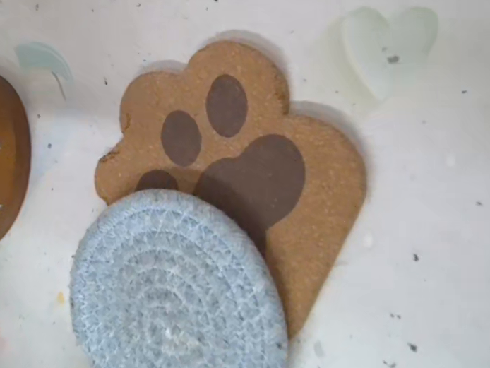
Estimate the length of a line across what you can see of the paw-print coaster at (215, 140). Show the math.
Actual size ~ 11.9 cm
Edge pixels: (128, 86), (342, 242)
Size in pixels = sqrt((342 - 128)**2 + (242 - 86)**2) = 265 px
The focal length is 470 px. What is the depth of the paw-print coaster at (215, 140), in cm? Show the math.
Distance = focal length * actual size / size in pixels = 470 * 11.9 / 265 = 21.1 cm
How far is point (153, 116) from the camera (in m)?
0.225
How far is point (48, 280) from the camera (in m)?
0.263
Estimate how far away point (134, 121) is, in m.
0.230
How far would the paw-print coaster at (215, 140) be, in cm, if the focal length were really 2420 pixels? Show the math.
Distance = focal length * actual size / size in pixels = 2420 * 11.9 / 265 = 108.7 cm
